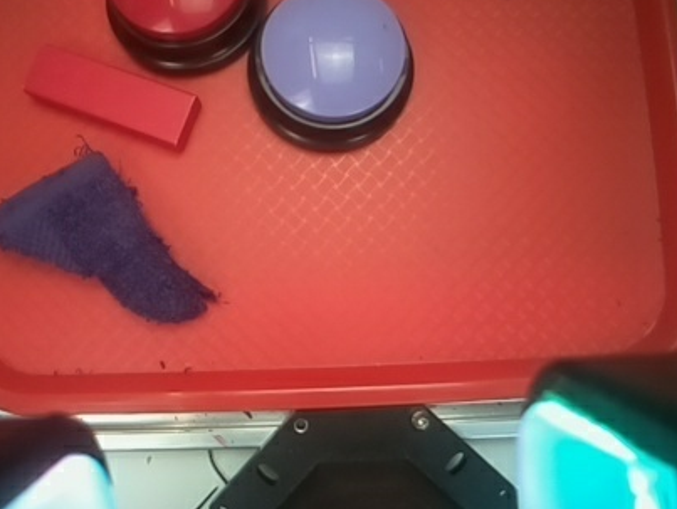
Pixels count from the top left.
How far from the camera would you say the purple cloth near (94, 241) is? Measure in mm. 270 mm
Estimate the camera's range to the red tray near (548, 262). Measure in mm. 297 mm
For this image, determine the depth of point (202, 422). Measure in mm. 287 mm
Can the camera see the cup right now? no
